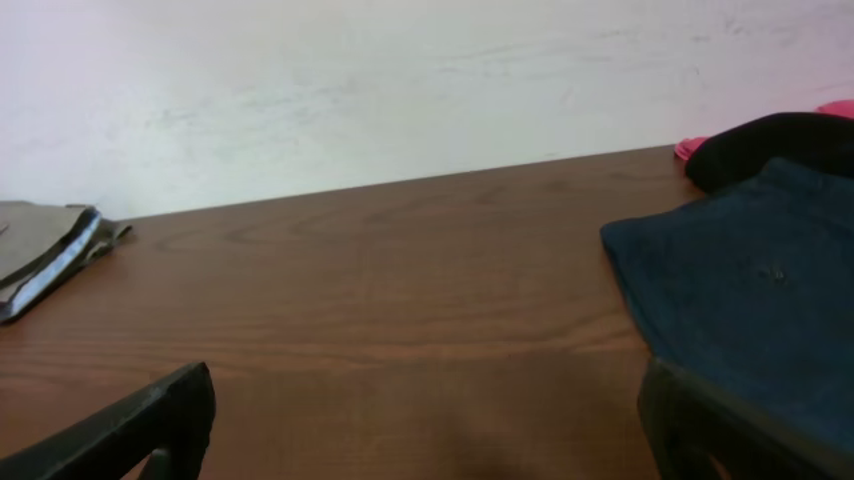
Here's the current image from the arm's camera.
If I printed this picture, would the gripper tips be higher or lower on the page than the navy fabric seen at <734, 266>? The gripper tips are lower in the picture.
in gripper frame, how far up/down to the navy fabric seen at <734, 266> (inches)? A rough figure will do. Shift 4 inches down.
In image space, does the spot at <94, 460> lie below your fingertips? Yes.
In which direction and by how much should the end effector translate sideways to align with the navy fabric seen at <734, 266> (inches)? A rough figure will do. Probably 10 inches to the right.
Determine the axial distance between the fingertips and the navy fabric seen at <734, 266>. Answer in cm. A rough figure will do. It's 23 centimeters.
